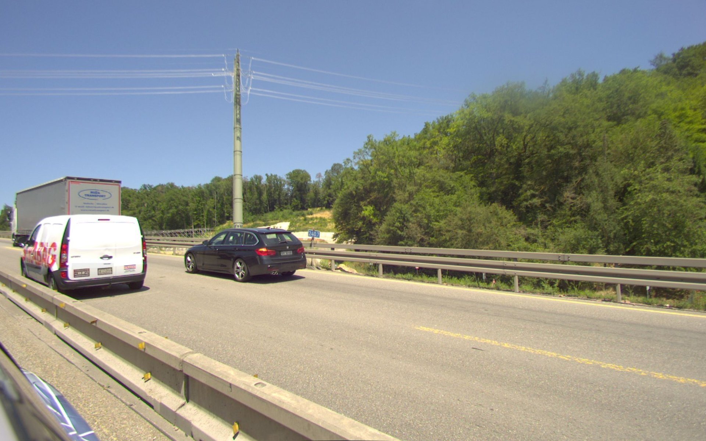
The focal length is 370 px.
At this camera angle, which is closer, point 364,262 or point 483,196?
point 364,262

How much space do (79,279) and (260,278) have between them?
377cm

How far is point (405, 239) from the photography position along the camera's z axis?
51.4 m

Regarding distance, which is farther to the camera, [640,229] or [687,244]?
[640,229]

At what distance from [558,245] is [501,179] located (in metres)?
17.3

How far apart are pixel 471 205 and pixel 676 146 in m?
19.7

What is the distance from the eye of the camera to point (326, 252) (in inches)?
367

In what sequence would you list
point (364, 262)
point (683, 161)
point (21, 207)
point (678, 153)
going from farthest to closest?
point (678, 153) > point (683, 161) > point (21, 207) > point (364, 262)

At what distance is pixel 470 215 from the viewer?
42.3 m

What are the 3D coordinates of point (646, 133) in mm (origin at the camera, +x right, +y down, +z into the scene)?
(32874, -9108, 40328)

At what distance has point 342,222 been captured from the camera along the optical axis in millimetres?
77013

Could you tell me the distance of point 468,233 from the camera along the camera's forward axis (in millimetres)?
43503

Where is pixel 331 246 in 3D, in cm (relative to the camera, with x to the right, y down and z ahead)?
(-42, 67, 947)

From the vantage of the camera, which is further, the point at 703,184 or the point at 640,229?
the point at 703,184

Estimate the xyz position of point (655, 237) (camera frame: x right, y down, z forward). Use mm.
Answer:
(27662, 1592, 32944)

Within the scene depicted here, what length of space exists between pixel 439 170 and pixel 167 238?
56.5 metres

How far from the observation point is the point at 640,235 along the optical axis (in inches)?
1346

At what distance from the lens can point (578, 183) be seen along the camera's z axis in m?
47.5

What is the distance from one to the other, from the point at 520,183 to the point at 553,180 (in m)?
7.78

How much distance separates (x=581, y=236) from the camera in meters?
35.5

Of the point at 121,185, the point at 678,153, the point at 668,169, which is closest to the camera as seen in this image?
the point at 121,185

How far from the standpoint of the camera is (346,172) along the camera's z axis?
243 feet

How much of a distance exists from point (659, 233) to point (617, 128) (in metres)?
16.9
